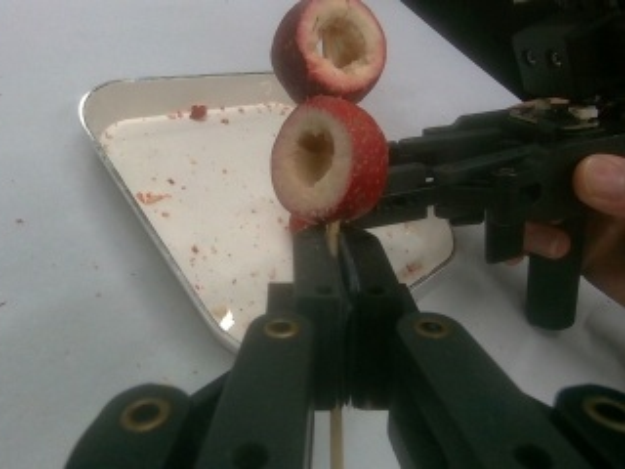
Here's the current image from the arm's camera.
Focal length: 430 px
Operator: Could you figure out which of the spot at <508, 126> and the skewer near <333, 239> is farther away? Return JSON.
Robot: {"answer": "spot at <508, 126>"}
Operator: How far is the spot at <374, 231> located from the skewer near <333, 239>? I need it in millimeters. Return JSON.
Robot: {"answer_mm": 134}
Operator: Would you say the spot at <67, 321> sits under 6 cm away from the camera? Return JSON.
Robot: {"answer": false}
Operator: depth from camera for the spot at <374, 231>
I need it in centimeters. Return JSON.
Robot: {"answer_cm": 22.6}
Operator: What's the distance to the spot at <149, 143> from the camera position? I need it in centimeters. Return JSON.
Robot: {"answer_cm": 19.4}
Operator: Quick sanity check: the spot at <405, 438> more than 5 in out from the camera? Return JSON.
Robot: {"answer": false}
